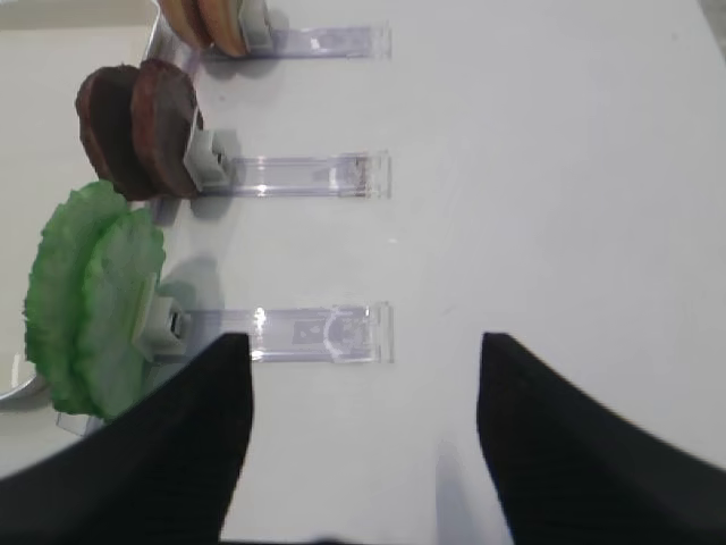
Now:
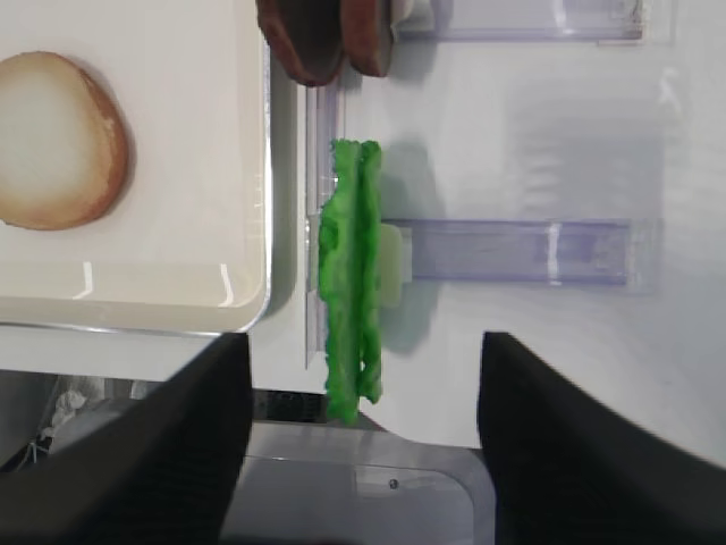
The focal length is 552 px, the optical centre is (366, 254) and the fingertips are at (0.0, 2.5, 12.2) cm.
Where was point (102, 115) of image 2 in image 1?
out of view
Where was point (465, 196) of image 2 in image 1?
[243, 296]
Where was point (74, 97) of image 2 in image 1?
out of view
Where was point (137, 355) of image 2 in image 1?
out of view
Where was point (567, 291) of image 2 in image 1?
[322, 368]
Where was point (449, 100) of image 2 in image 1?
[237, 231]
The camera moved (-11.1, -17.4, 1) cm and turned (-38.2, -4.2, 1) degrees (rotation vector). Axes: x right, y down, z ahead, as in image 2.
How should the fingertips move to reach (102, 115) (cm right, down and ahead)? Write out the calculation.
In image 1: out of view, so can't triangulate
Estimated depth ~ 29.9 cm
Right of the camera ~ -14.1 cm
Down from the camera ~ -7.5 cm
Offset = (right, down, depth) - fingertips = (-14.1, -7.5, 29.9) - (0.0, 2.5, 12.2) = (-14.1, -10.0, 17.7) cm
Is that point where the fingertips would close? no
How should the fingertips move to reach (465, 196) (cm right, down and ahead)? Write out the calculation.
In image 1: (243, 296)
Lens distortion: small
Corrected for the turn = (243, 296) rotated by (38.2, 4.2, -1) degrees = (264, -111)
Shift in y = -111 - 196 = -307 px
Pixels from centre = -111 - 254 = -365 px
Depth = (focal length * move down - pixels from centre * move ahead) / shift = (552 * (-17.4) - (-365) * 1) / (-307) = (-9604.8 - (-365)) / (-307) = -9239.8 / (-307) = 30.1 cm
Right of the camera = (x - centre x) * depth / focal length = (465 - 366) * 30.1 / 552 = 5.4 cm
Down from the camera = (y - centre y) * depth / focal length = (196 - 254) * 30.1 / 552 = -3.2 cm
Offset = (right, down, depth) - fingertips = (5.4, -3.2, 30.1) - (0.0, 2.5, 12.2) = (5.4, -5.7, 17.9) cm
Is that point where the fingertips would close? no
